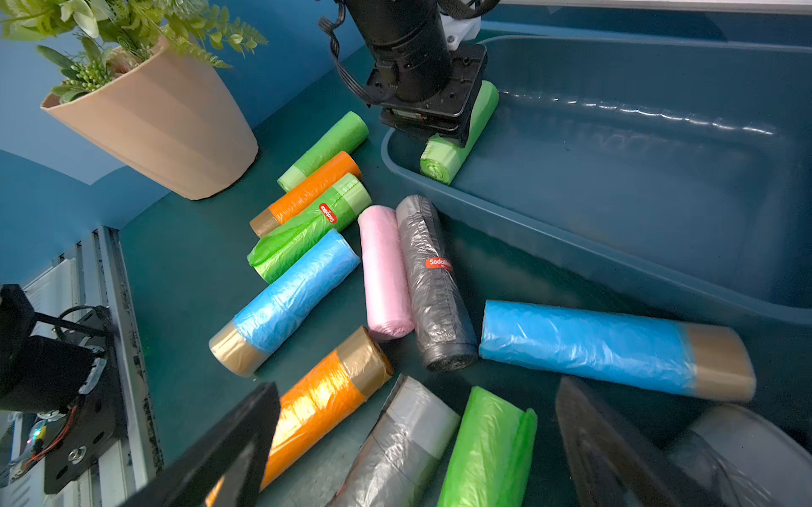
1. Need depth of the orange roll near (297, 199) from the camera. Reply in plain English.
The orange roll near (297, 199) sits about 14.3 inches away.
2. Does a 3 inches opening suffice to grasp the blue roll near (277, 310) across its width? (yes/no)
Yes
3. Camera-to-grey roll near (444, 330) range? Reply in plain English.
Close to 8.5 inches.
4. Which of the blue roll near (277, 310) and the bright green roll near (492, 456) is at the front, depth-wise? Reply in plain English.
It looks like the bright green roll is nearer.
